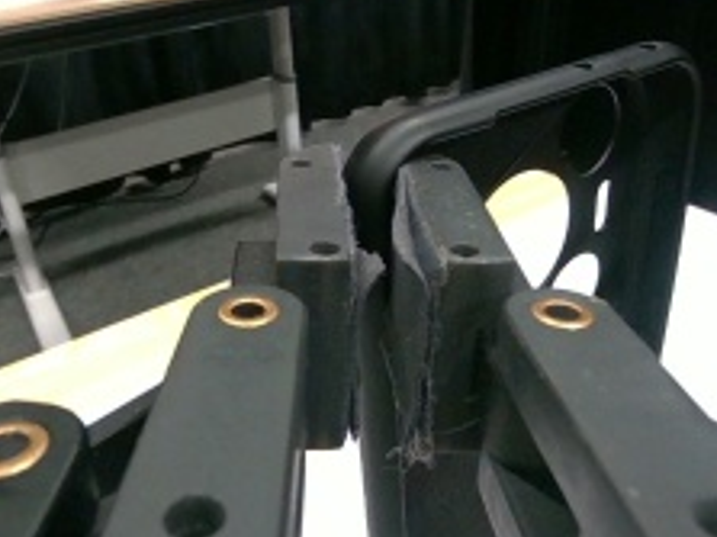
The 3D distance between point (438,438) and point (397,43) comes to 8 feet.
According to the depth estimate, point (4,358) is 5 feet from the camera.
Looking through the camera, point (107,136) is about 6 feet away.
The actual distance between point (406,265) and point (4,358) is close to 5 feet.
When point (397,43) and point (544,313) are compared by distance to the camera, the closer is point (544,313).
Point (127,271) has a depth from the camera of 6 feet.
